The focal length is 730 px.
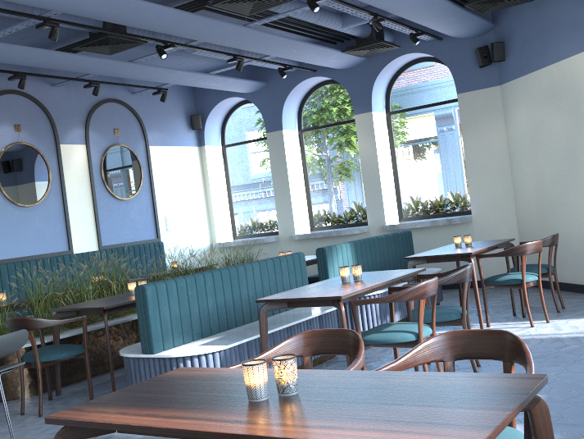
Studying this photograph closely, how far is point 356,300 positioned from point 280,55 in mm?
5415

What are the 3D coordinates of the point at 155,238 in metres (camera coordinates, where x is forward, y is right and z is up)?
(11.39, -2.16, -0.30)

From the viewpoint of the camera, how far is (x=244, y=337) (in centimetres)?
542

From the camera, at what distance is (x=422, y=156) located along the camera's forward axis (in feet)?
35.9

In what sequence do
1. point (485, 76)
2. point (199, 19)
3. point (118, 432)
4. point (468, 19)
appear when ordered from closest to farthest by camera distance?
1. point (118, 432)
2. point (199, 19)
3. point (468, 19)
4. point (485, 76)

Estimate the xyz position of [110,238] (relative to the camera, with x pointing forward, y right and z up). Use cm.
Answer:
(1060, -266, -28)

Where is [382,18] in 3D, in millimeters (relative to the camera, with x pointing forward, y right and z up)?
(8394, 1033, 2306)

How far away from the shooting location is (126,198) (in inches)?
430

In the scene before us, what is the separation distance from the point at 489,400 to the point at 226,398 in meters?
0.83

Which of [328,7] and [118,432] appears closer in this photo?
[118,432]

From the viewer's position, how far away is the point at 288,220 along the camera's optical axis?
1169cm

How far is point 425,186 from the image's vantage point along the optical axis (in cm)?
1096

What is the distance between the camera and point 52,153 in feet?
32.3

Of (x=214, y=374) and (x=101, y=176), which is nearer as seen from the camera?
(x=214, y=374)

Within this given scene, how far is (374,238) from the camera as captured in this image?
8.30 meters

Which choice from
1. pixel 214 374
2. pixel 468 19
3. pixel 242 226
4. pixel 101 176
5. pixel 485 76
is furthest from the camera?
pixel 242 226

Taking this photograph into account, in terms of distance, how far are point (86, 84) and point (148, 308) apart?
247 inches

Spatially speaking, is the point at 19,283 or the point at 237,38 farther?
the point at 19,283

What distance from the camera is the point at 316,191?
11962 millimetres

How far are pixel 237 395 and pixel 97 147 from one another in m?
8.77

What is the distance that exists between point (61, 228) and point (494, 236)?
5907 millimetres

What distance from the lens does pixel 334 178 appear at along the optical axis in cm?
1177

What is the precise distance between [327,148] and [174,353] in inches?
282
